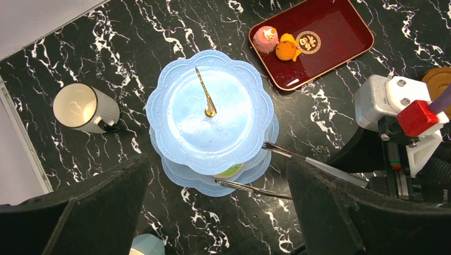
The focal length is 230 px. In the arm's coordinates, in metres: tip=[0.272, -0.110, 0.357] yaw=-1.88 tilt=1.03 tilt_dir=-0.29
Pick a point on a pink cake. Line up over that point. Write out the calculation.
Pink cake: at (265, 41)
Going straight down, the gripper lands at: (221, 161)
Gap right in the image ≈ 0.090 m
Gap up in the image ≈ 0.259 m
Image right, in the arm's axes = (cos(yaw), sin(yaw)) = (cos(-1.88), sin(-1.88)) = (-0.304, -0.953)
Image up, in the arm's axes = (-sin(yaw), cos(yaw)) = (0.953, -0.304)
Move = gap right · image right + gap up · image up = 0.090 · (-0.304, -0.953) + 0.259 · (0.953, -0.304) = (0.219, -0.165) m
Target = tip + move = (0.272, -0.110) + (0.219, -0.165) = (0.491, -0.275) m
Length of the move = √(0.219² + (-0.165)²) = 0.274 m
Lined up before moving (within 0.02 m)? 0.274 ≥ 0.02, so no
